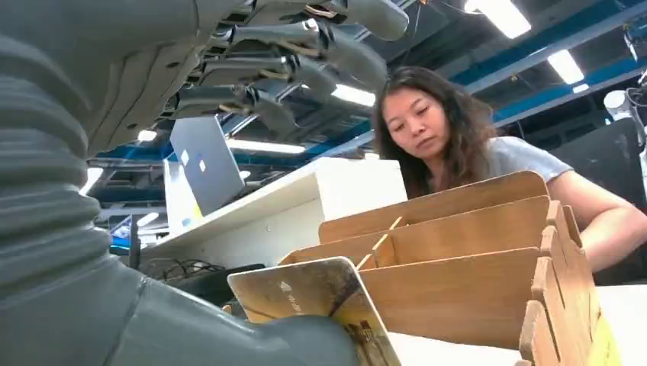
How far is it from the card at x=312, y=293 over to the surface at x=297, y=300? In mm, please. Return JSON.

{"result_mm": 7}

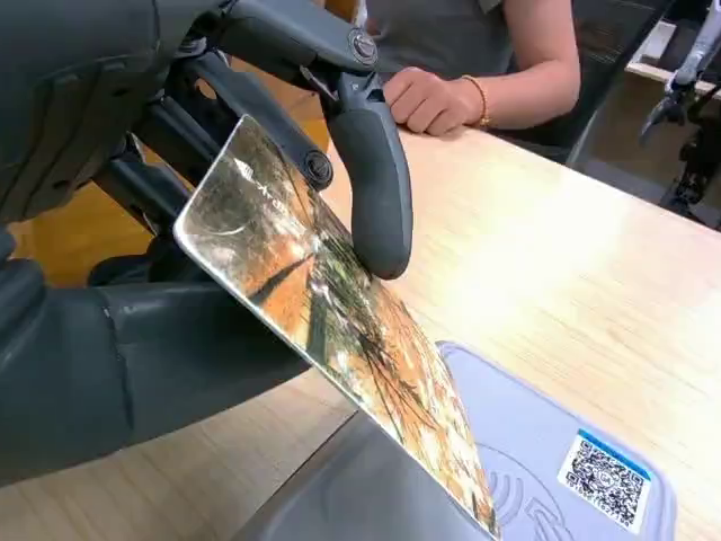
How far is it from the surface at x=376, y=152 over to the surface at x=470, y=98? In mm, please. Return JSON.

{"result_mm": 413}

